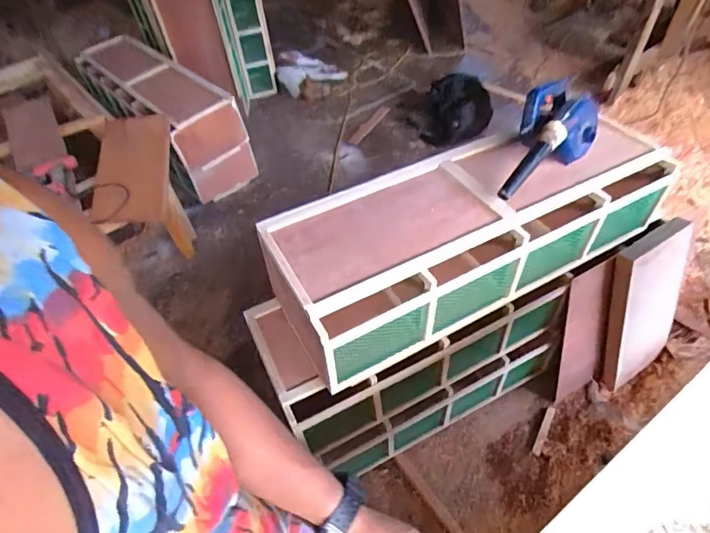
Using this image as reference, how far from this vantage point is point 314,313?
2.835 feet

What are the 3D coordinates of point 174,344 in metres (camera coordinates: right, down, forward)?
(-0.179, 0.077, 0.439)

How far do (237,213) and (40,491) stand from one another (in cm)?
252.3

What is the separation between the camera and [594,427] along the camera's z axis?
4.851 ft

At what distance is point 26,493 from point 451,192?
1017 millimetres

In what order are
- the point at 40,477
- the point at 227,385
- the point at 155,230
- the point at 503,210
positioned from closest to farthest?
the point at 40,477
the point at 227,385
the point at 503,210
the point at 155,230

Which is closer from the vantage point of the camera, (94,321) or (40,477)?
(40,477)

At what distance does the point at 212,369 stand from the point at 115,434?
22.9 cm

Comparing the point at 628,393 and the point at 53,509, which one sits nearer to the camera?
the point at 53,509

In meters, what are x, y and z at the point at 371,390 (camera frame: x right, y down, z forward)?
(0.041, 0.312, 1.091)

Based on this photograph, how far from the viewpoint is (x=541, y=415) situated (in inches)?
61.42

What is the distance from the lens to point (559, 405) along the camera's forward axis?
1.572m

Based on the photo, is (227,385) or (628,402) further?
(628,402)

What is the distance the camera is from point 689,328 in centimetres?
179.3

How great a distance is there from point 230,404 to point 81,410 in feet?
0.845

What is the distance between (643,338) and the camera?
1.538m

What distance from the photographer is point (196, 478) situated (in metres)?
0.352

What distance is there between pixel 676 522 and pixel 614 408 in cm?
111.2

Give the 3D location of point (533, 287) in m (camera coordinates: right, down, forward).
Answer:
(0.502, 0.058, 1.220)

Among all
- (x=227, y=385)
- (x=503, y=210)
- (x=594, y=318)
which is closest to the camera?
(x=227, y=385)

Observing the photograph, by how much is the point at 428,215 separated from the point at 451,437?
2.930ft

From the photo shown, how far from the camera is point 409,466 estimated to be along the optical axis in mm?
1464

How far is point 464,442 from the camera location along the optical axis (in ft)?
4.962
